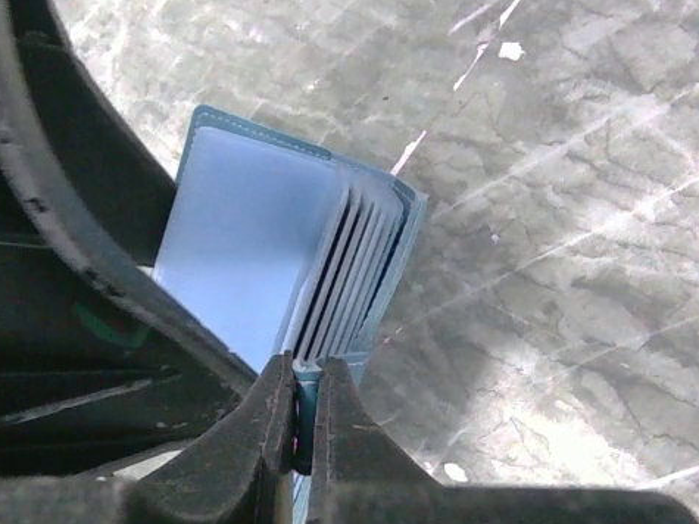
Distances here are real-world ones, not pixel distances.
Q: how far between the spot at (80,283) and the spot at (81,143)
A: The estimated distance from the spot at (81,143) to the spot at (80,283) is 80 mm.
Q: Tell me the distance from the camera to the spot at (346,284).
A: In camera coordinates, the spot at (346,284) has a depth of 177 mm.
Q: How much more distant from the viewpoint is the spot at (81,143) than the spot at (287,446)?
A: Seen from the camera, the spot at (81,143) lies further off than the spot at (287,446) by about 98 mm.
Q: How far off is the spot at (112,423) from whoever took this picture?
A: The estimated depth of the spot at (112,423) from the camera is 142 mm.
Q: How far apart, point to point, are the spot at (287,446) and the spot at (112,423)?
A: The actual distance between the spot at (287,446) and the spot at (112,423) is close to 70 mm.
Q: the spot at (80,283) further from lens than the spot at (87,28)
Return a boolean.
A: False
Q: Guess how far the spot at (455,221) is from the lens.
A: The spot at (455,221) is at a depth of 220 mm.
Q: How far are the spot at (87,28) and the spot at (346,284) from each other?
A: The actual distance between the spot at (87,28) and the spot at (346,284) is close to 217 mm.
